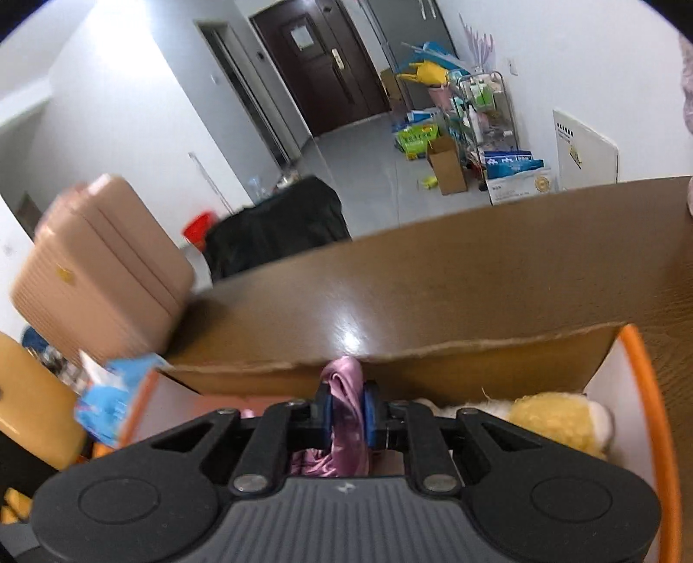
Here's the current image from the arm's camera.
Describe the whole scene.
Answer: A black gripper is holding shiny pink cloth over an open box with orange edges, which sits on a brown table. A pink case stands to the left, and a fuzzy yellow and white item is in the box. Behind the table is a room with white walls, a dark brown door and a small rack surrounded by assorted items.
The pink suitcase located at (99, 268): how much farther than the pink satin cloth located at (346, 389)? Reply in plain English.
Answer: I'd say 0.151 m.
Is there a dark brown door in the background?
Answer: Yes, there is a dark brown door at the back of the room.
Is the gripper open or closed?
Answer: The gripper is closed around a piece of shiny pink cloth.
